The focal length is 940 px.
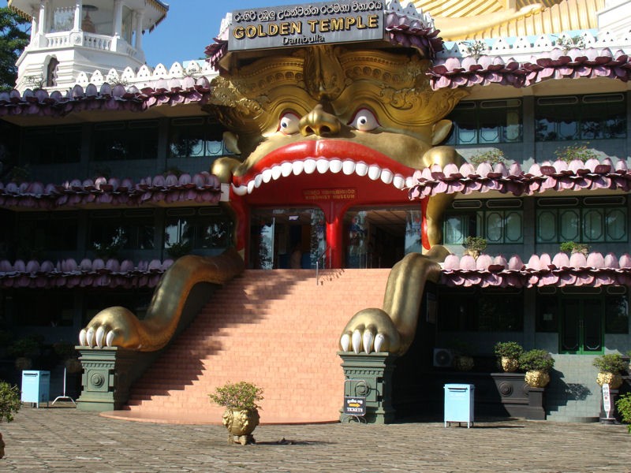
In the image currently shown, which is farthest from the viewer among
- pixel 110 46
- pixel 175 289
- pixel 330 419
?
pixel 110 46

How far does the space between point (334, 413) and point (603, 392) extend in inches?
296

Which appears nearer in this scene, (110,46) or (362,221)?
(362,221)

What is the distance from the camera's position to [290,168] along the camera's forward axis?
29.1 m

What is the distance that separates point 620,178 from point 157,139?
1567 cm

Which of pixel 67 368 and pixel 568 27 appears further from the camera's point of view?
pixel 568 27

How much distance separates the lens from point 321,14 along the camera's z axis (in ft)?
92.7

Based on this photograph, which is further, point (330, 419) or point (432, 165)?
point (432, 165)

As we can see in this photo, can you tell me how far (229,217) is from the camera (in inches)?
1240

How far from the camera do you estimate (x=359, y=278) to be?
93.8 feet

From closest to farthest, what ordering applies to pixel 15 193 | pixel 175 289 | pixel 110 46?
pixel 175 289 < pixel 15 193 < pixel 110 46

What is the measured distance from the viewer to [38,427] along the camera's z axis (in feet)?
60.4

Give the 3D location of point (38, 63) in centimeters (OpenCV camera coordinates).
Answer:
(-1148, -717, 3888)

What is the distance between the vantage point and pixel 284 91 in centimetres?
3017

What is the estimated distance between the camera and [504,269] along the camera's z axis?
1060 inches

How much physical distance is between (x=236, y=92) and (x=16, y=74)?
1997 cm

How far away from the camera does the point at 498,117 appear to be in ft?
96.9

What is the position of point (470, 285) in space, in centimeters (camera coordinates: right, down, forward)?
(451, 143, 2733)

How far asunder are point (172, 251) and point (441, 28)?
13.2 m

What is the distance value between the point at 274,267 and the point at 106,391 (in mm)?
10311

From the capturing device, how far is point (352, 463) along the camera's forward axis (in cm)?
1379

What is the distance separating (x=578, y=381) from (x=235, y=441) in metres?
14.0

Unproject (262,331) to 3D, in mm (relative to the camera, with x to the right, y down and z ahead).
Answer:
(-1475, 2633, 26016)
